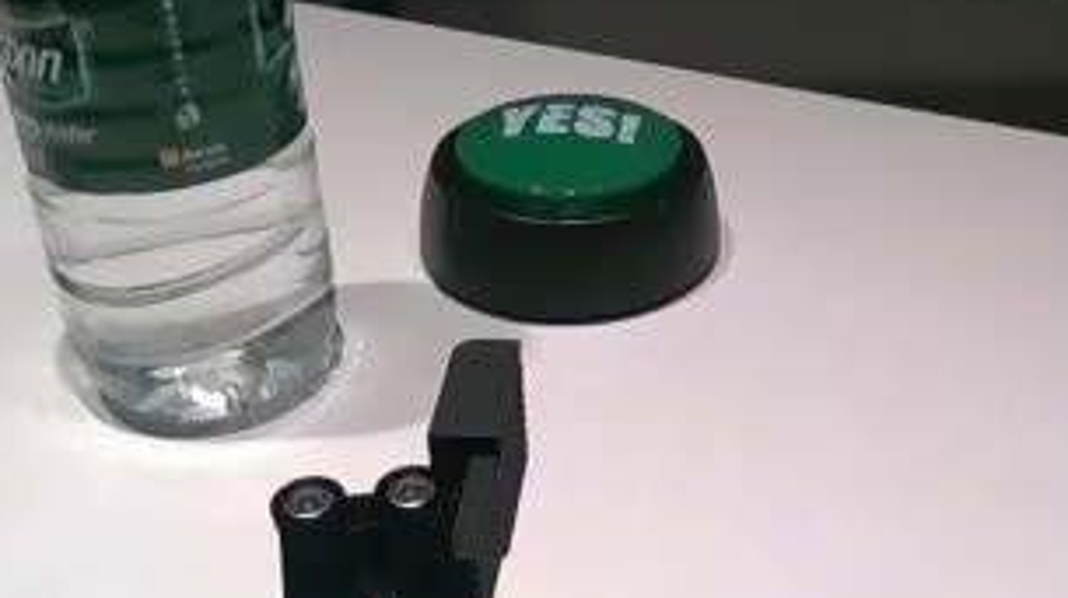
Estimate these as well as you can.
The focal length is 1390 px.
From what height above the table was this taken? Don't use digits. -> twenty-one centimetres
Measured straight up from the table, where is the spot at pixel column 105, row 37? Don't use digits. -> eleven centimetres
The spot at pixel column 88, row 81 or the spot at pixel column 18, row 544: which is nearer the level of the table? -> the spot at pixel column 18, row 544
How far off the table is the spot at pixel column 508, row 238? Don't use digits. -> two centimetres
